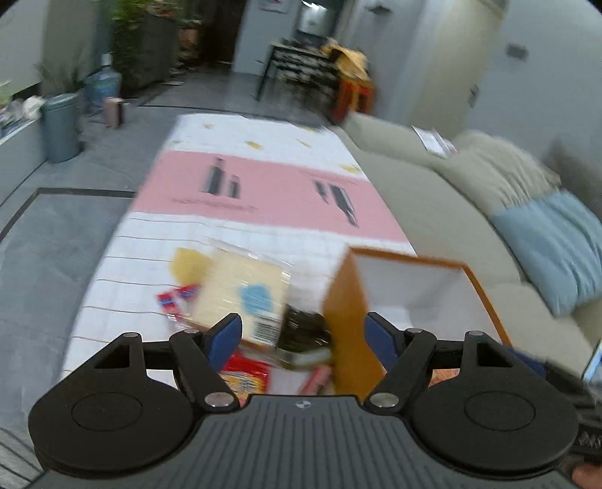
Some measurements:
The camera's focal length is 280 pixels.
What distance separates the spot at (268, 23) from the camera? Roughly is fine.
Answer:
Roughly 3688 millimeters from the viewpoint.
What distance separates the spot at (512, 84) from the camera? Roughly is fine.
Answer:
Roughly 1057 millimeters from the viewpoint.
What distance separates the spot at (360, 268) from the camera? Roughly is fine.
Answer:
Roughly 360 millimeters from the viewpoint.
